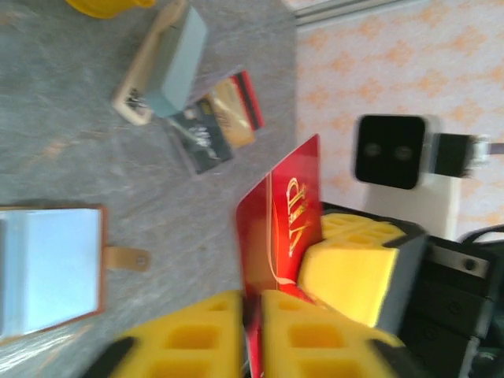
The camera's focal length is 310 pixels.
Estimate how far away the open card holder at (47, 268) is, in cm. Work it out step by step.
Real size ≈ 10.1 cm
Edge pixels: (73, 207), (75, 321)
Size in pixels = √((75 - 73)² + (321 - 207)²) = 114 px
Depth = focal length × real size / size in pixels = 310 × 10.1 / 114 = 27.5 cm
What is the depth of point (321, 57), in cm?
76.1
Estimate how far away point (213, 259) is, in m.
0.464
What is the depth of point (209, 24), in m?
0.441
